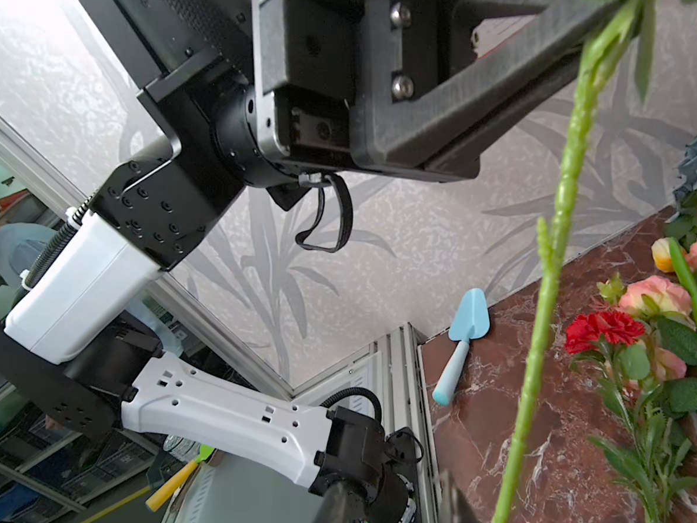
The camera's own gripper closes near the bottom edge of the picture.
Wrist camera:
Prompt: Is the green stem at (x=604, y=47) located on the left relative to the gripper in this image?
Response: no

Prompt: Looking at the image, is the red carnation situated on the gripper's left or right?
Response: right

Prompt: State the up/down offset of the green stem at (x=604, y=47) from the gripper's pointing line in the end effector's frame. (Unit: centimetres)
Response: 9.2 cm up

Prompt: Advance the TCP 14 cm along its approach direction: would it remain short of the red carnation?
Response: yes

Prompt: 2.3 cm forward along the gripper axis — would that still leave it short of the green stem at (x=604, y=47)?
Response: yes

